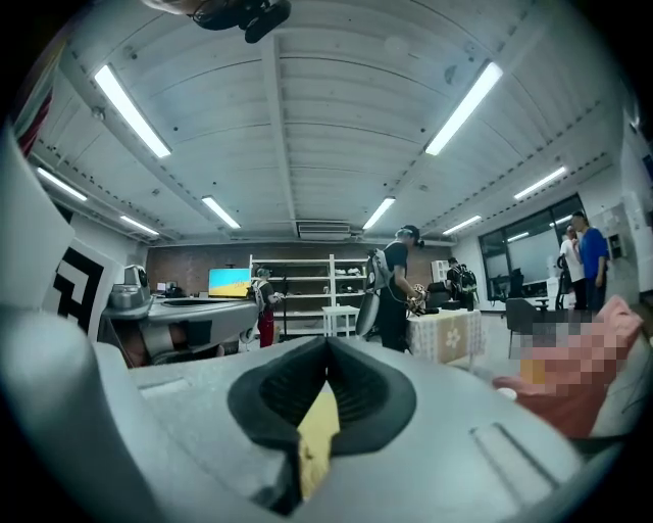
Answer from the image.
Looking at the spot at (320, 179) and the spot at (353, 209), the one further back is the spot at (353, 209).
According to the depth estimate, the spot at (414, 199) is 3.12 m from the camera.
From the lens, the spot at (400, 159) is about 2.03 m away.
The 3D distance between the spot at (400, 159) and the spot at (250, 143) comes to 2.23 m.
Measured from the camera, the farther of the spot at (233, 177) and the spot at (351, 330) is the spot at (351, 330).
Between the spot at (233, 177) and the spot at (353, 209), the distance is 2.66 m.
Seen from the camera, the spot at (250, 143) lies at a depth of 1.66 m.
